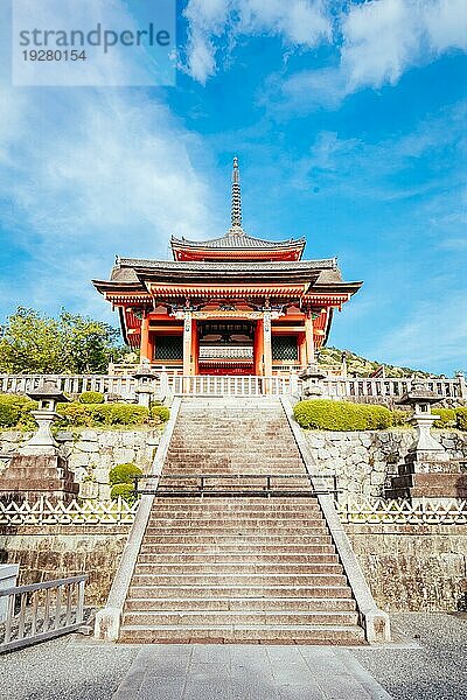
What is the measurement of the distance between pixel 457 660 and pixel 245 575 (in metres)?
3.53

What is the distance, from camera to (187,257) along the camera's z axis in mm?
29578

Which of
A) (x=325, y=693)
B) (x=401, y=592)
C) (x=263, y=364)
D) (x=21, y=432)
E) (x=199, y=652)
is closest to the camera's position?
(x=325, y=693)

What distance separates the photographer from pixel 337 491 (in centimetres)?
1055

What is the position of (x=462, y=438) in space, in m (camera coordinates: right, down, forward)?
(7.23, 2.78, 15.16)

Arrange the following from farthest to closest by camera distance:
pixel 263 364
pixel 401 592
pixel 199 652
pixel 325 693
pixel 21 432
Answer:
pixel 263 364 > pixel 21 432 > pixel 401 592 > pixel 199 652 > pixel 325 693

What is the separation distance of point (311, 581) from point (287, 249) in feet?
75.8

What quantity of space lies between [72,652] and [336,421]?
406 inches

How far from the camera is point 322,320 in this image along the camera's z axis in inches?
1113

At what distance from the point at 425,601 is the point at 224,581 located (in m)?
4.05

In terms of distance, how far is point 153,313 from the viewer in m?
25.5

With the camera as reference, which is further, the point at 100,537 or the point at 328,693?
the point at 100,537

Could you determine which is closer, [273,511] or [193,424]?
[273,511]

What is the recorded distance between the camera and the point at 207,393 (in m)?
18.6

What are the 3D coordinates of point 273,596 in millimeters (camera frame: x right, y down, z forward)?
(685, 4200, 8180)

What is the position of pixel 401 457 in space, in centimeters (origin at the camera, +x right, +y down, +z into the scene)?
(510, 329, 1465)

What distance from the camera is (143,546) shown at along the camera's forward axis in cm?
920

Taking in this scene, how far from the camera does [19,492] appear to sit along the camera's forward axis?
1122 centimetres

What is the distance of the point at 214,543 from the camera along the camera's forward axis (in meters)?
9.52

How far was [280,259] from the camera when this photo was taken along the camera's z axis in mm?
29625

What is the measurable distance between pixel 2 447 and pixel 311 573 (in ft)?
34.3

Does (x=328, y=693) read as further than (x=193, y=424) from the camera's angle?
No

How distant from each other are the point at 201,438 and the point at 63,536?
5.27 meters
